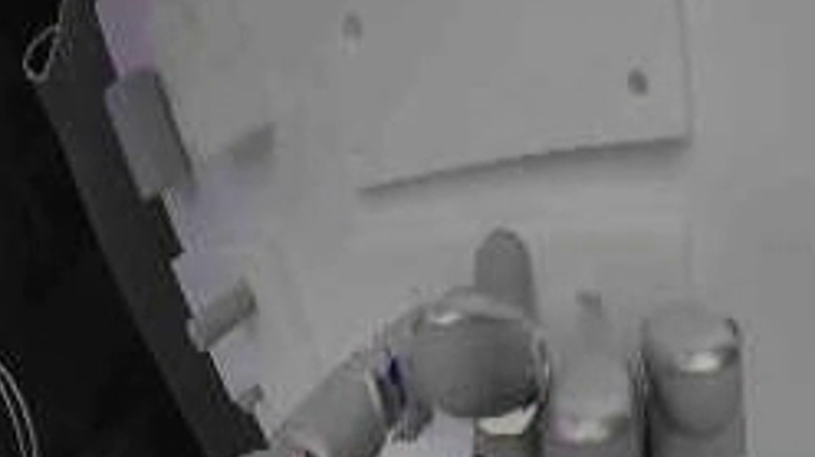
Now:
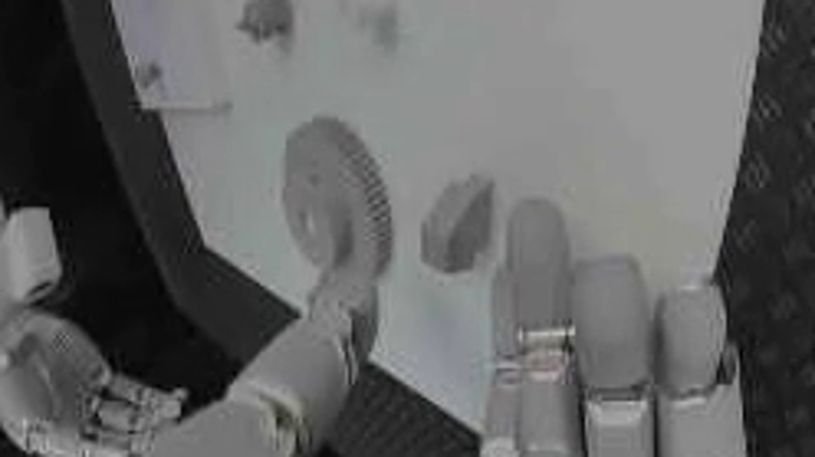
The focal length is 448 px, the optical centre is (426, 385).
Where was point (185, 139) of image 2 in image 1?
[284, 437]
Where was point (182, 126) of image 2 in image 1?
[281, 428]
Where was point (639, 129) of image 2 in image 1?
out of view
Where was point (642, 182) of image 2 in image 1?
out of view
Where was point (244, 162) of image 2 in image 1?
out of view
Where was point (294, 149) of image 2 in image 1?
out of view
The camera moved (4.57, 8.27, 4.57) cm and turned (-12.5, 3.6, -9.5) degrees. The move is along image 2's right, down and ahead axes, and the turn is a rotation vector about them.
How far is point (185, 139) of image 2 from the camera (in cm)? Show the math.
Match in image 1: (284, 437)
Lens distortion: too large to triangulate
Estimated depth ≈ 27.9 cm
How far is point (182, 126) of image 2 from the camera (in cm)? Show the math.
Match in image 1: (281, 428)
Lens distortion: too large to triangulate
Estimated depth ≈ 26.9 cm
